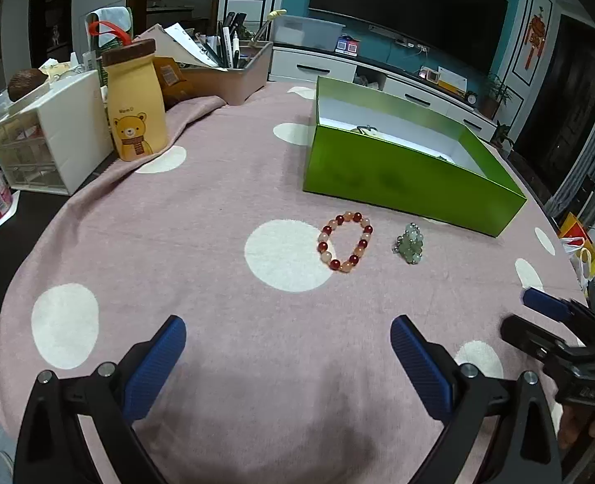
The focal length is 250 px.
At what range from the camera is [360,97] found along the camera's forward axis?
0.342 metres

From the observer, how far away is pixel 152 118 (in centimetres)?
22.6

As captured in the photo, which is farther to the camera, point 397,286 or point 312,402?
point 397,286

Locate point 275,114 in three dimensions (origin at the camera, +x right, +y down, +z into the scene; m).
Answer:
(-0.033, -0.202, 0.366)

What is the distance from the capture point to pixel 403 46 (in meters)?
1.482

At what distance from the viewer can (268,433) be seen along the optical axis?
11.3 cm

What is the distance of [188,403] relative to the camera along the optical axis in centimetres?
11.4

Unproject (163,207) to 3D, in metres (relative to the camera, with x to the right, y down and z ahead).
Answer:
(-0.121, -0.032, 0.206)

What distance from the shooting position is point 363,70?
1551mm

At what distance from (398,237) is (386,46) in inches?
85.02

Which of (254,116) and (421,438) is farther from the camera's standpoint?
(254,116)

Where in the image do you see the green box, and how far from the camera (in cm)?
(406, 180), 22.4 cm

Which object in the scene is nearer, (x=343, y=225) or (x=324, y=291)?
(x=324, y=291)

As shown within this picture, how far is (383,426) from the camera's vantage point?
0.122m

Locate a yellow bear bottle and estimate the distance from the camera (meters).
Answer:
[135, 103], 0.198 meters

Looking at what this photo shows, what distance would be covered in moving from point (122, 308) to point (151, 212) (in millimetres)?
94

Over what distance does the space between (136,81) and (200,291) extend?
0.226 metres

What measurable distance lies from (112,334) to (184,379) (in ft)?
0.198

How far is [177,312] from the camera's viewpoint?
0.492 ft
